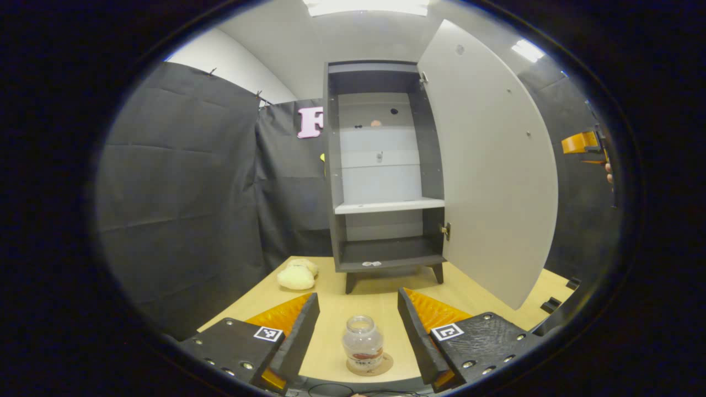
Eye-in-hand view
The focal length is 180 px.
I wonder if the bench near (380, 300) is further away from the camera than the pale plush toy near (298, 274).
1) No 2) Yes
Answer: 1)
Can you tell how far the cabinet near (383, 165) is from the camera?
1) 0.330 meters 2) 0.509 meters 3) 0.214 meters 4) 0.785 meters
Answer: 4)
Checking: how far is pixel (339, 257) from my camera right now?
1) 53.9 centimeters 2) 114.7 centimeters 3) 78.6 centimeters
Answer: 1)
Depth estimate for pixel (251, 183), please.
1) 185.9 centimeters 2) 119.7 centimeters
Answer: 2)
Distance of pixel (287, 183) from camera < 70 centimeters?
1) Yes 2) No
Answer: 2)
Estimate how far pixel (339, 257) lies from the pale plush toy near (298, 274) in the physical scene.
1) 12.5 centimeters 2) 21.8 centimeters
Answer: 2)
